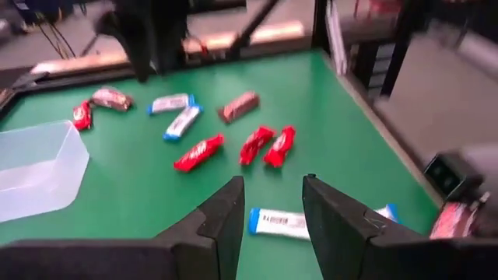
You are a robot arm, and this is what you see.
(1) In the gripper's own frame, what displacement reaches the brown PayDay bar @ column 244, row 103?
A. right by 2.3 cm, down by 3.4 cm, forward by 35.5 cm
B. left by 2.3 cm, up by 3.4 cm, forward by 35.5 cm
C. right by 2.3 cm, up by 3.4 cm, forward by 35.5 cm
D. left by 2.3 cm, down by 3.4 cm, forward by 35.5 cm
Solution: D. left by 2.3 cm, down by 3.4 cm, forward by 35.5 cm
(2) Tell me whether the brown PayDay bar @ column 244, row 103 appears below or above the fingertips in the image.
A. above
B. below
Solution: A. above
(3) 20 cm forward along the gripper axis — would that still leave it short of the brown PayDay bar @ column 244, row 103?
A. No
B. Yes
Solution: B. Yes
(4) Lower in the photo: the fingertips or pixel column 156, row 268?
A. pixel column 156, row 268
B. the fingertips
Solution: A. pixel column 156, row 268
